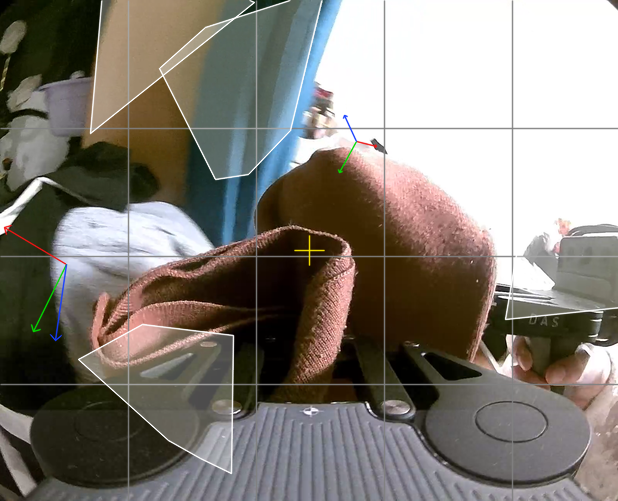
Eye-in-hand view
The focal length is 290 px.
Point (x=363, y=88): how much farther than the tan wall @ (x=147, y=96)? The front-to-back separation from the tan wall @ (x=147, y=96) back to point (x=363, y=88) is 63.2 cm.
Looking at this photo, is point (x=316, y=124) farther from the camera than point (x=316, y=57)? yep
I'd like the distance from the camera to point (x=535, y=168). In this image, the depth of point (x=535, y=168) is roughly 130.9 cm.
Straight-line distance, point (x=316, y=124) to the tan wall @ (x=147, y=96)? Measured in 3D, the distance from point (x=316, y=124) to the tan wall @ (x=147, y=96) is 59.3 cm.
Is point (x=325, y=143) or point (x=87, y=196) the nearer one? Measured from the camera, the closer of point (x=325, y=143) and point (x=87, y=196) is point (x=87, y=196).
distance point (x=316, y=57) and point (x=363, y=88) The Euclidean distance from point (x=316, y=57) to point (x=363, y=88) measures 78.6 cm.
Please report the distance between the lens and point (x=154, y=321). The range from the camera to point (x=154, y=321) is 9.7 cm.
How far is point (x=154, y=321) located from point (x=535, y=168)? Point (x=154, y=321) and point (x=535, y=168) are 198.1 cm apart.
